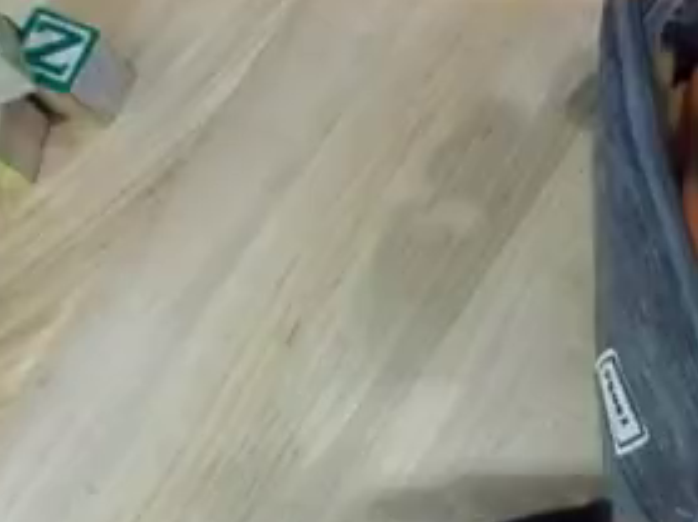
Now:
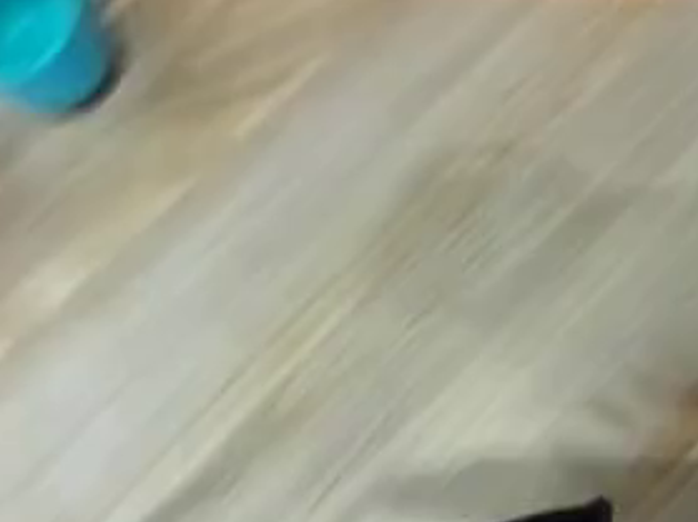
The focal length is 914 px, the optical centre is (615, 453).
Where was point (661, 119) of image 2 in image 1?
[442, 271]
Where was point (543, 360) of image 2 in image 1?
out of view
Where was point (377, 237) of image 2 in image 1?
[181, 457]
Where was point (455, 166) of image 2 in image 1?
[246, 367]
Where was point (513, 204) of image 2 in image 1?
[313, 391]
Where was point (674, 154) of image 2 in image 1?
[462, 303]
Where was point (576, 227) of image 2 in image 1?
[381, 399]
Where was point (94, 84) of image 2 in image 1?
out of view
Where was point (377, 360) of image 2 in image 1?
out of view
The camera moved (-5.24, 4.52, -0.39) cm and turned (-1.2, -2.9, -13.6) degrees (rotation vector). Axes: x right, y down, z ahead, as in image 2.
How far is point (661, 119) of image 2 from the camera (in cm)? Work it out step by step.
Match in image 1: (442, 271)
Lens distortion: small
With the camera's turn undone = (442, 271) rotated by (1.2, 2.9, 13.6) degrees = (538, 222)
Parallax in x = 538 - 661 = -123 px
Pixels from centre = 538 - 615 = -77 px
Depth = (focal length * move right - pixels from centre * move ahead) / parallax = (914 * (-5.24) - (-77) * (-0.39)) / (-123) = (-4789.36 - 30.03) / (-123) = -4819.39 / (-123) = 39.2 cm
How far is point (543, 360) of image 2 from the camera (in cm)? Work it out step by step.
Match in image 1: out of view, so can't triangulate
Estimated depth ~ 38.0 cm
